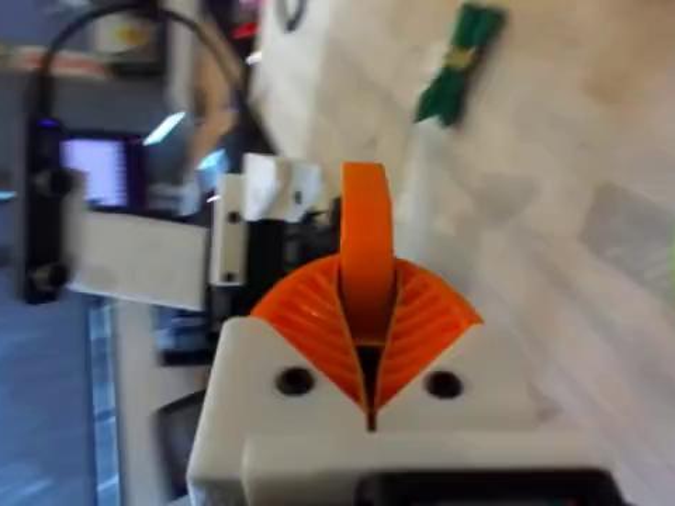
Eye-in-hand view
the surface at (546, 416) z-depth	0.34 meters
the surface at (217, 106) camera depth	1.74 meters
the surface at (287, 100) distance to camera	0.80 meters
